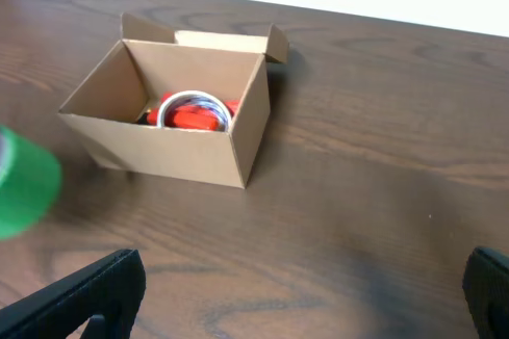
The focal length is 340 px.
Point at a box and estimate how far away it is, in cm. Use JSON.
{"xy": [162, 59], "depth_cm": 44.4}
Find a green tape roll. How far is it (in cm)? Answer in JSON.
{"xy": [17, 172], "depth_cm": 27.6}
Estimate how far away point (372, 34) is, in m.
0.608
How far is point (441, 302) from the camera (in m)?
0.321
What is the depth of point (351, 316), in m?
0.314
